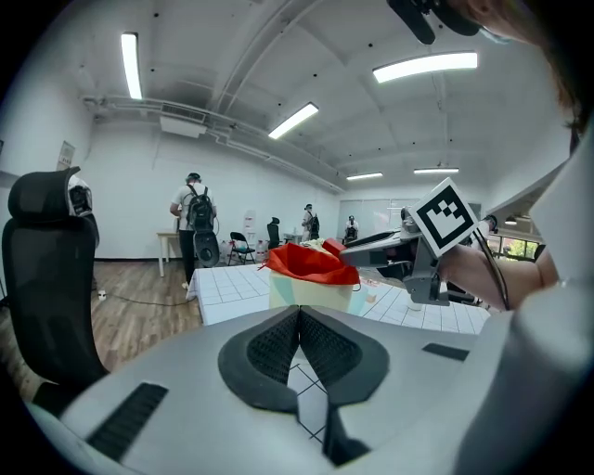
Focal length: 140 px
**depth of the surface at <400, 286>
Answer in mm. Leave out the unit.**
2564

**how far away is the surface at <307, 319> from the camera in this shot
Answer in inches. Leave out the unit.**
3.8

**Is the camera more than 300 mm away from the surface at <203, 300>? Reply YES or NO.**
YES

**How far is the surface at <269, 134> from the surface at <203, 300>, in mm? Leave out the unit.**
3122

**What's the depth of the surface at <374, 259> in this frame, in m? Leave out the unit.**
0.180

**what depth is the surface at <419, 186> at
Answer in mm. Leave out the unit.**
3787

